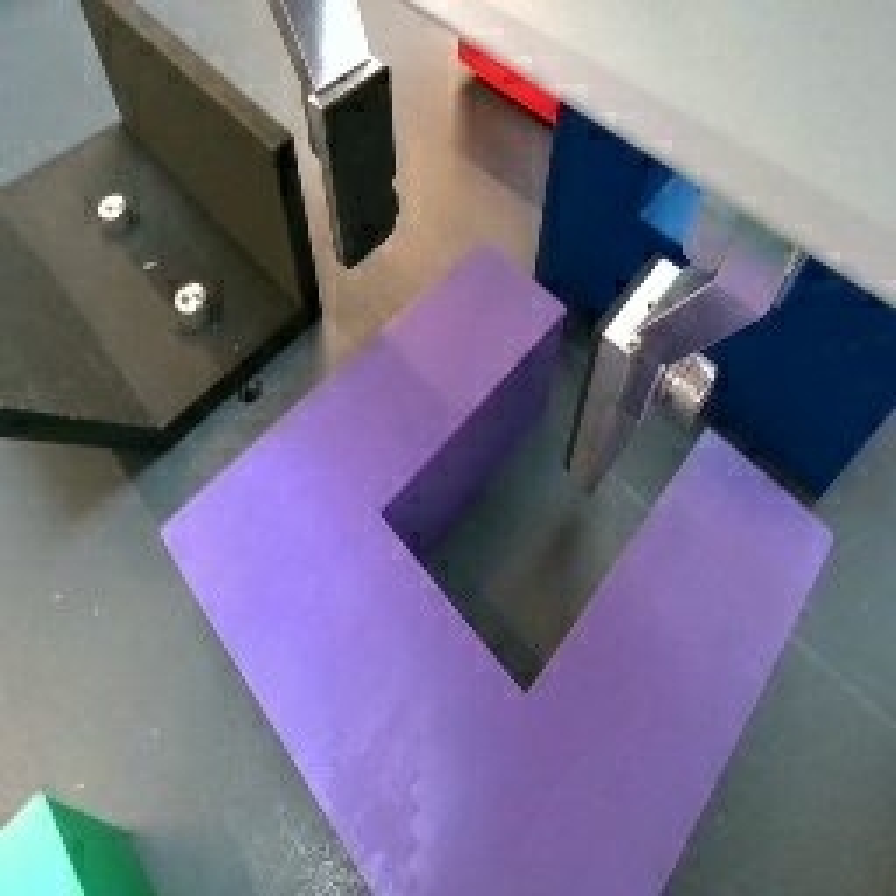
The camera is 0.13 m above the table.
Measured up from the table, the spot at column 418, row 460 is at 0.03 m.
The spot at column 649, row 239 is 0.03 m above the table.
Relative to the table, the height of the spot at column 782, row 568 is 0.03 m.
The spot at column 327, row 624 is 0.03 m above the table.
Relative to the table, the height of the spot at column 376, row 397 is 0.03 m.
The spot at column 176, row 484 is 0.00 m above the table.
